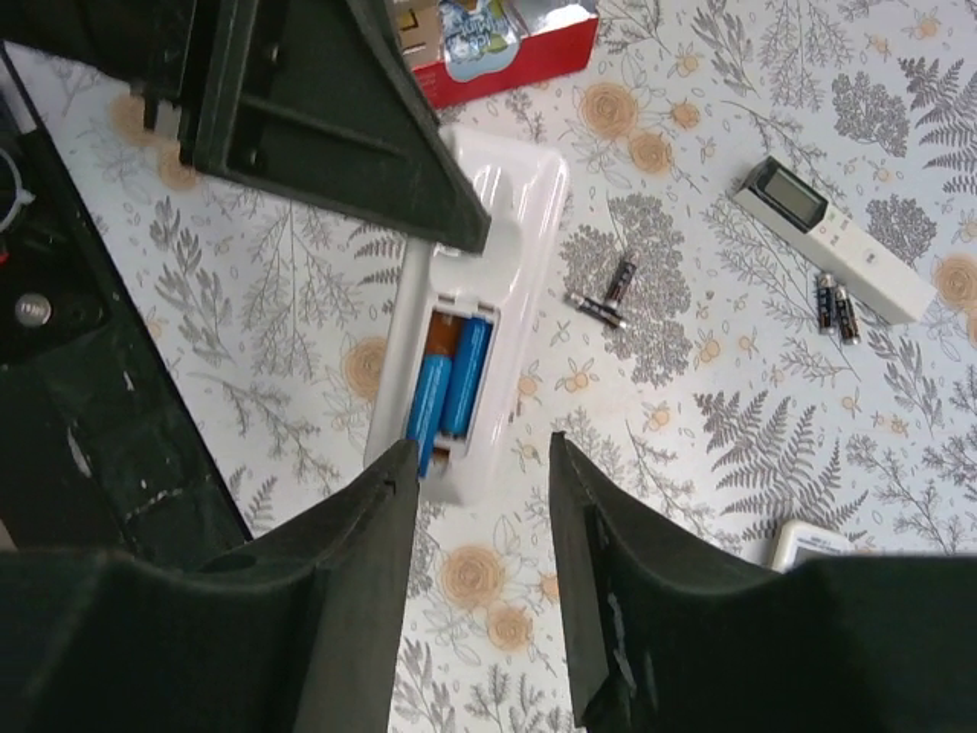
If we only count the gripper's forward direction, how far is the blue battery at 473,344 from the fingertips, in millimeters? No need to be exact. About 57 mm.
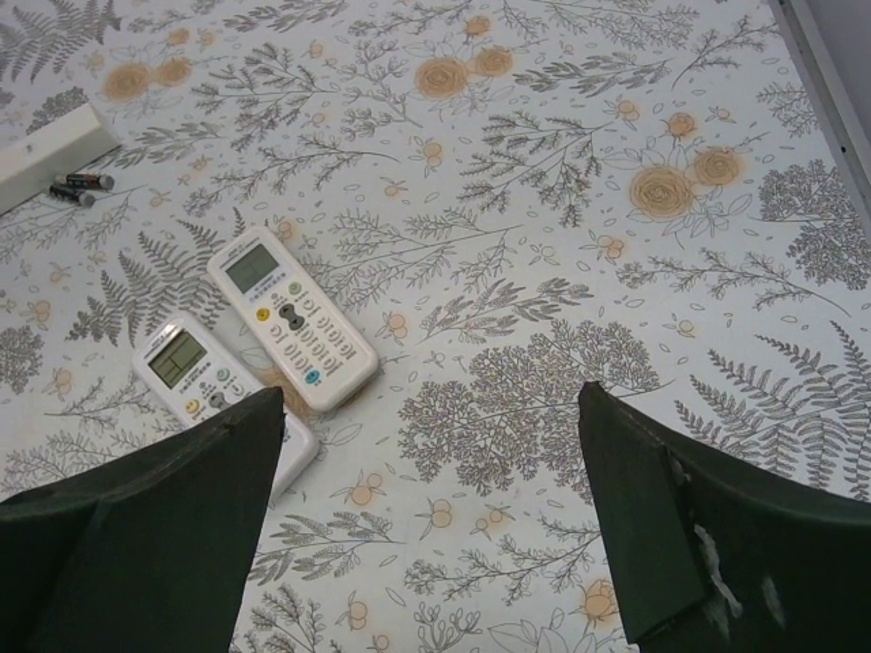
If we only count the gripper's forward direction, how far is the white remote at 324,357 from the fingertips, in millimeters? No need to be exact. About 109 mm.
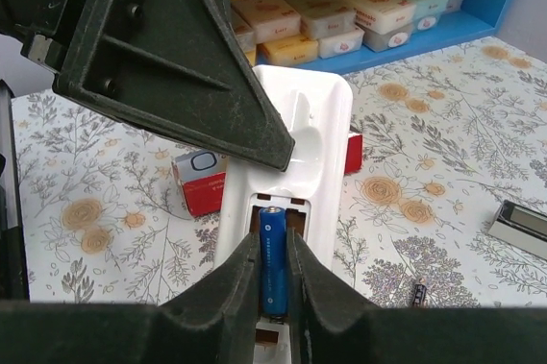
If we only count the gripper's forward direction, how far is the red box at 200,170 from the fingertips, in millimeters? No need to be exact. About 159 mm.
